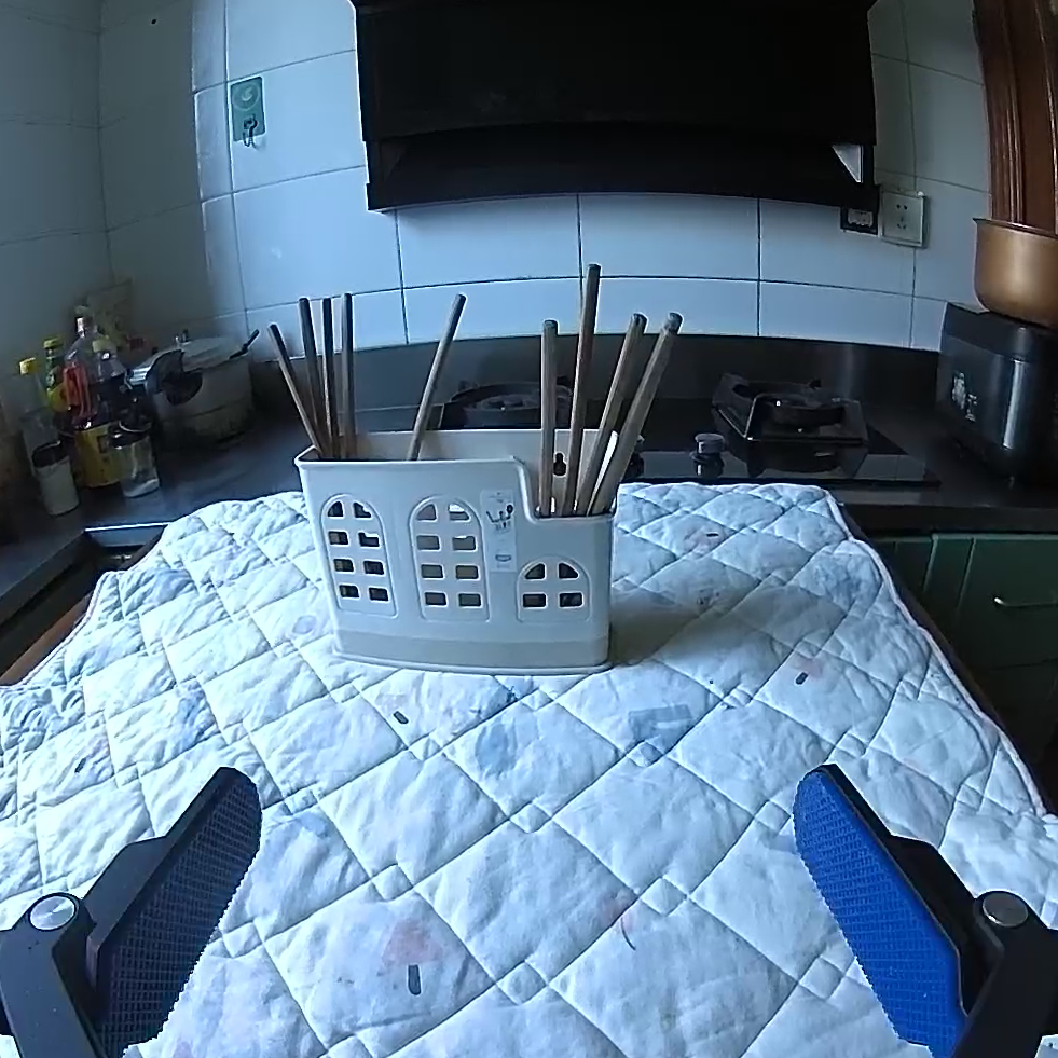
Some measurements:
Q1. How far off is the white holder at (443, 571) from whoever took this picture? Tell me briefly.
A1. In camera coordinates, the white holder at (443, 571) has a depth of 40.5 centimetres.

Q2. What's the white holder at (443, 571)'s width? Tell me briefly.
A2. Edge to edge, the white holder at (443, 571) spans 18.5 centimetres.

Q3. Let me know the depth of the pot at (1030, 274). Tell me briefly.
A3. In this image, the depth of the pot at (1030, 274) is roughly 65.6 centimetres.

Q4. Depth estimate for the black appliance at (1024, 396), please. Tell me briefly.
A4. Looking through the camera, the black appliance at (1024, 396) is about 70.2 centimetres away.

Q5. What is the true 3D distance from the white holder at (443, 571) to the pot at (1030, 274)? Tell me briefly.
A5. The Euclidean distance from the white holder at (443, 571) to the pot at (1030, 274) measures 91.9 centimetres.

